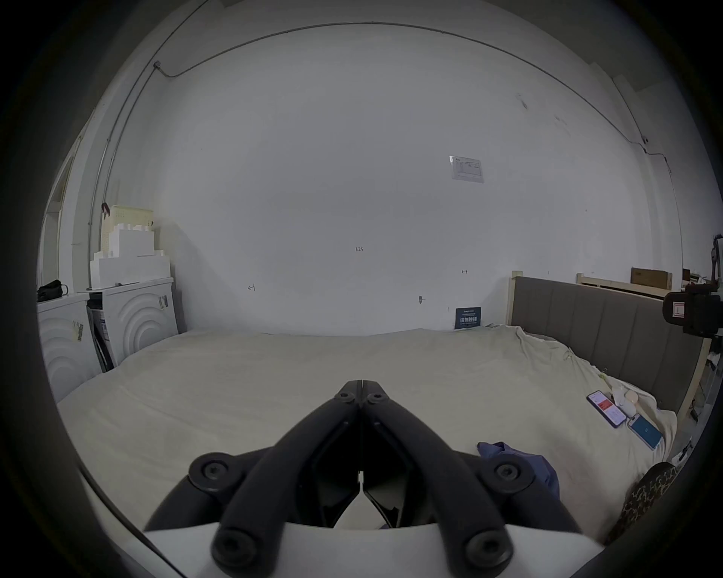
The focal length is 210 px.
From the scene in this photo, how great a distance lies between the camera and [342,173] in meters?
1.076

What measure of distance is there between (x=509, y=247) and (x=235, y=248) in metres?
1.690

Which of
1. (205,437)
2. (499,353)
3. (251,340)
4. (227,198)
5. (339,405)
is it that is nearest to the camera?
(339,405)

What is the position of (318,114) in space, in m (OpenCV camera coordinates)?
(-0.273, -1.096, 1.018)

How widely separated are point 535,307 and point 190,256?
2100 millimetres

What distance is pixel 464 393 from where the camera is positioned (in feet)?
1.768

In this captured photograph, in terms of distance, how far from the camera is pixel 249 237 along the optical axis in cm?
112.1

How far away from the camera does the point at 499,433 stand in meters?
0.355

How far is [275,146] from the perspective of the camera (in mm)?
1048

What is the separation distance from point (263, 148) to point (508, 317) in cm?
185.9

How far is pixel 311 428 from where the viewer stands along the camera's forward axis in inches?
2.63

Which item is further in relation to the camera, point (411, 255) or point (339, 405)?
point (411, 255)

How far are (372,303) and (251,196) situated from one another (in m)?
0.957

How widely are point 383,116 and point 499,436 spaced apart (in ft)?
5.128

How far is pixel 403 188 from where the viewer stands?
1087 mm

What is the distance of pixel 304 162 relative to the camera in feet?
3.495

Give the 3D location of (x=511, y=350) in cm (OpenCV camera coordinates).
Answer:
(63.6, 26.2, 74.3)

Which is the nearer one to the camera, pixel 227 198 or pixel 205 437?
pixel 205 437

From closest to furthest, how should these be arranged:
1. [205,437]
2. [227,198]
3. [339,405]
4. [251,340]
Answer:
[339,405]
[205,437]
[251,340]
[227,198]

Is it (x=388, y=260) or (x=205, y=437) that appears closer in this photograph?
(x=205, y=437)

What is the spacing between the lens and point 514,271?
1.079 m

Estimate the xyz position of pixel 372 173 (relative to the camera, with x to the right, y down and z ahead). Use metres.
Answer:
(0.056, -0.647, 1.076)

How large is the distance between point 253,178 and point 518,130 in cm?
188.5
